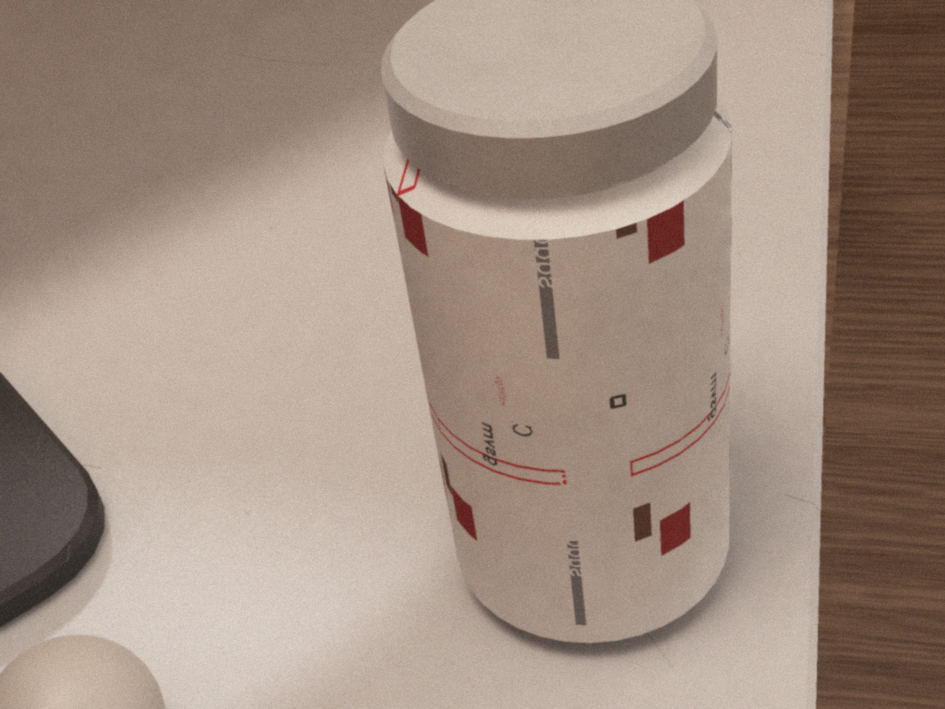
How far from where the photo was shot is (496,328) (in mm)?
242

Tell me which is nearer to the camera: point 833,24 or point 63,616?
point 63,616

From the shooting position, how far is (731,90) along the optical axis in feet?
1.547

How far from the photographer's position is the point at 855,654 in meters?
1.238

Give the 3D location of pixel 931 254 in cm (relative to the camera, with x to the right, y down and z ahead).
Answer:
(55.7, -12.1, 165.9)

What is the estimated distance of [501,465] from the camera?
0.874 ft

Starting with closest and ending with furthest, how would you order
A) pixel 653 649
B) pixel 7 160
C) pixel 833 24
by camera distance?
pixel 653 649
pixel 7 160
pixel 833 24

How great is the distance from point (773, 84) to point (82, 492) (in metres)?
0.271

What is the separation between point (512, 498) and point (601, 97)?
0.288ft

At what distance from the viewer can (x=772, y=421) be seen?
348 mm

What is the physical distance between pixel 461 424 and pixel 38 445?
5.73 inches

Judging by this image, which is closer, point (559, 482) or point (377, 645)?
point (559, 482)

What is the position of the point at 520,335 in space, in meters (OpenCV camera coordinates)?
(0.008, -0.003, 0.241)

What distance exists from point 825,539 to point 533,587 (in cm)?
111.6

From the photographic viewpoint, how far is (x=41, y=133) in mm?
506

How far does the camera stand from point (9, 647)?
321mm

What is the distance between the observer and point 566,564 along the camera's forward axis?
279 mm

